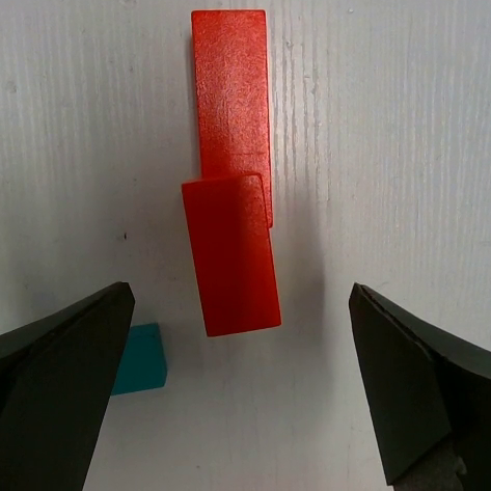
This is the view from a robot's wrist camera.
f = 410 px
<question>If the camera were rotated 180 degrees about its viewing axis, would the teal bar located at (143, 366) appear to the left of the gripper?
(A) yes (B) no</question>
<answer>(B) no</answer>
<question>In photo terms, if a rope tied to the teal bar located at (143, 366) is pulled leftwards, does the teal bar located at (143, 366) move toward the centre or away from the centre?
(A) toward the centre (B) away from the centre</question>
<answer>(B) away from the centre</answer>
